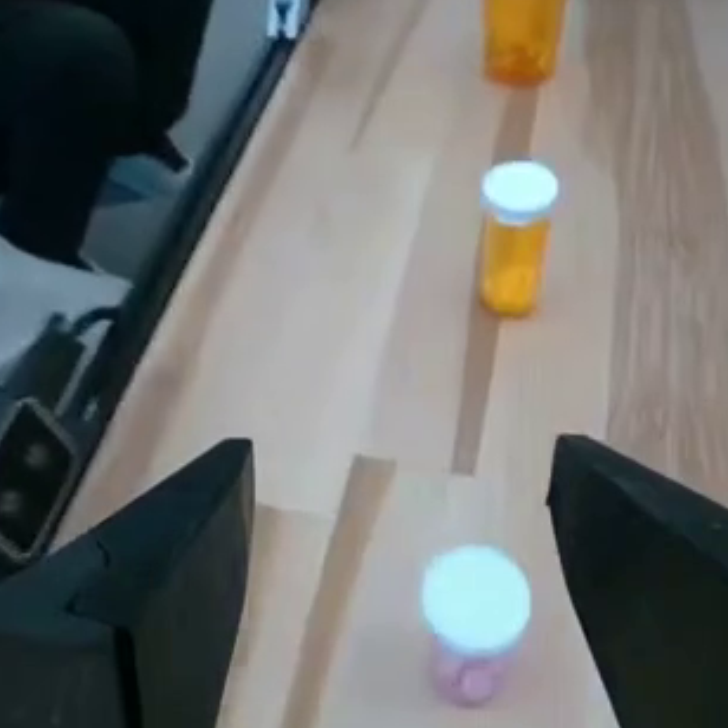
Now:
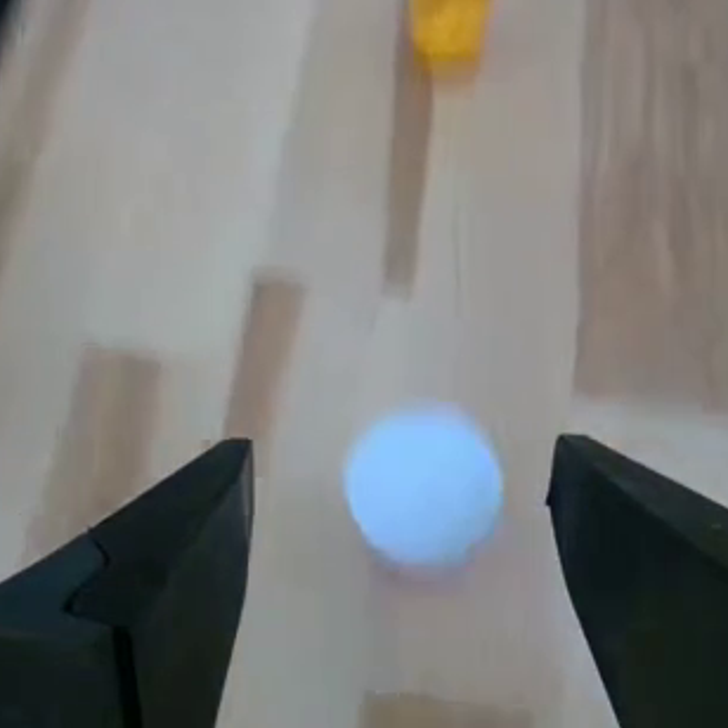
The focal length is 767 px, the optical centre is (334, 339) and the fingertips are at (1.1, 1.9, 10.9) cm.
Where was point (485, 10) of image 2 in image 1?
[539, 270]
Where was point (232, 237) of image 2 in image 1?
[338, 426]
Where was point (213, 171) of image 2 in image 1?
[328, 375]
